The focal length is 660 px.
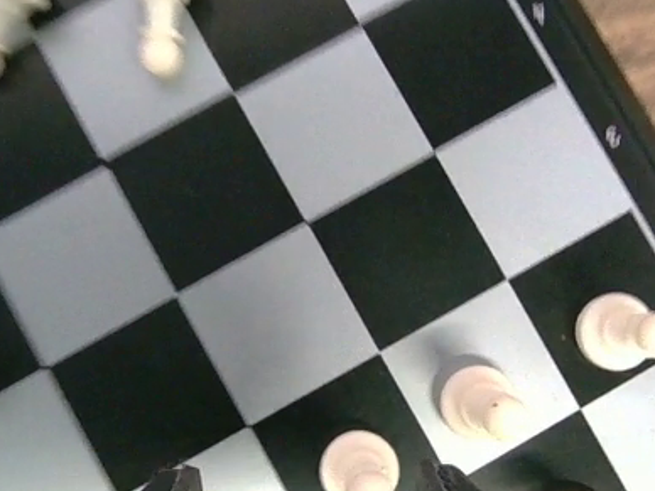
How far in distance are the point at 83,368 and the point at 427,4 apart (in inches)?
4.28

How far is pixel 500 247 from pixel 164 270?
72 millimetres

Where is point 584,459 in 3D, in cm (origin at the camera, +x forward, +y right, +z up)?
(14.1, 5.5, -4.6)

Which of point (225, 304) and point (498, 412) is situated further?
point (225, 304)

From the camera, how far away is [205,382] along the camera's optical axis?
13.8cm

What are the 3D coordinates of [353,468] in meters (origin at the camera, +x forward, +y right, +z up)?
(0.130, 0.005, -0.044)

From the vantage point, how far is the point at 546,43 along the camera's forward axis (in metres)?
0.149

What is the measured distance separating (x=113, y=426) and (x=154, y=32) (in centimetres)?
8.3

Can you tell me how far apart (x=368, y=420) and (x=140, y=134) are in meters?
0.078

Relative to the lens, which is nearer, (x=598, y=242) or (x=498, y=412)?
(x=498, y=412)

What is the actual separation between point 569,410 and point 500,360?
0.060 ft

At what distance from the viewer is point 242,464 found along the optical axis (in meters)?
0.137

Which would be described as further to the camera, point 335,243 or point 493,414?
point 335,243

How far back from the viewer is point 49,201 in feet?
0.460

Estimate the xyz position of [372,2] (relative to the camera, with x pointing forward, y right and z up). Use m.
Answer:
(0.147, 0.010, 0.053)

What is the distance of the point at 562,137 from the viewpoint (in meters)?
0.147

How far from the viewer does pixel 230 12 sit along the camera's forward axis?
14.6 centimetres

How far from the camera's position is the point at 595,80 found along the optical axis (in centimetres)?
14.9

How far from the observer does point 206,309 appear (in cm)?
14.0

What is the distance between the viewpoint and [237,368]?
0.456ft

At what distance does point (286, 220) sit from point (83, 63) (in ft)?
0.184
